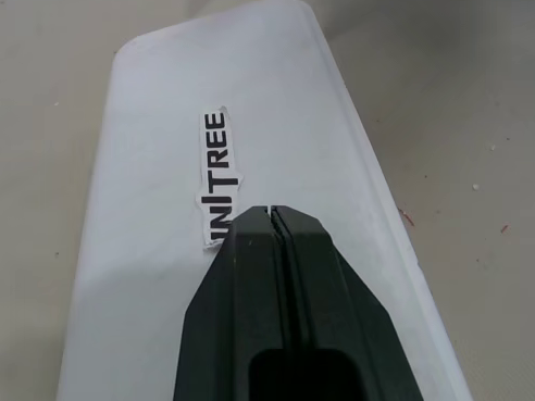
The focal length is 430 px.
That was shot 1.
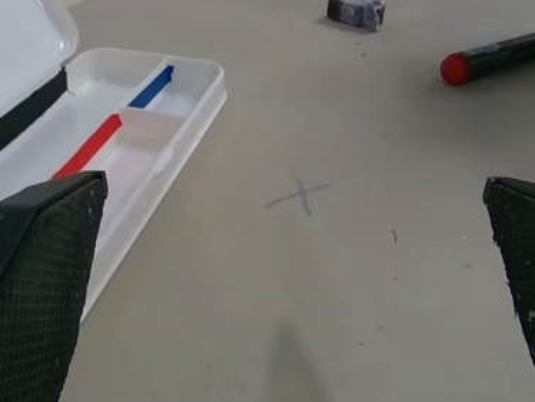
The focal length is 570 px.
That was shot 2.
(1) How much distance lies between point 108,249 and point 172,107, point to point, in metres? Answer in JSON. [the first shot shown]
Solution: {"estimate_m": 0.052}
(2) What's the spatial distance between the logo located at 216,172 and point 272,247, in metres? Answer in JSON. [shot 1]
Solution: {"estimate_m": 0.049}
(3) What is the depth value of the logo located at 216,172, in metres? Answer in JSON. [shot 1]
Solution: {"estimate_m": 0.117}
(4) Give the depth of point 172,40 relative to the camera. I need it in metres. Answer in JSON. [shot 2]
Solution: {"estimate_m": 0.359}
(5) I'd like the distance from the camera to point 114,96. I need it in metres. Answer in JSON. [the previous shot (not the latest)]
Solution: {"estimate_m": 0.151}
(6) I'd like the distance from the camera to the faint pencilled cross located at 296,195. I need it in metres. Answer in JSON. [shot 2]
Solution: {"estimate_m": 0.241}
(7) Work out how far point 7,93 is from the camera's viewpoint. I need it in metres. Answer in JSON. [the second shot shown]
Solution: {"estimate_m": 0.260}
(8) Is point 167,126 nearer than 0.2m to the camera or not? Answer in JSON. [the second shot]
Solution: {"estimate": false}
